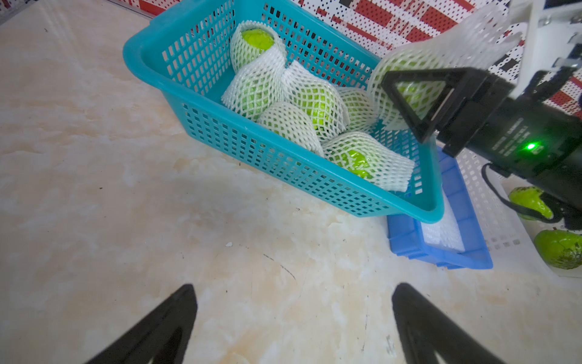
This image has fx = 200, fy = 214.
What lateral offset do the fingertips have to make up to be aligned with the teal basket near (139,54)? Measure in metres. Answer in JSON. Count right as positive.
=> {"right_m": -0.131}
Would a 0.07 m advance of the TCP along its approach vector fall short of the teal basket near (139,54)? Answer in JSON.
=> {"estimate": true}
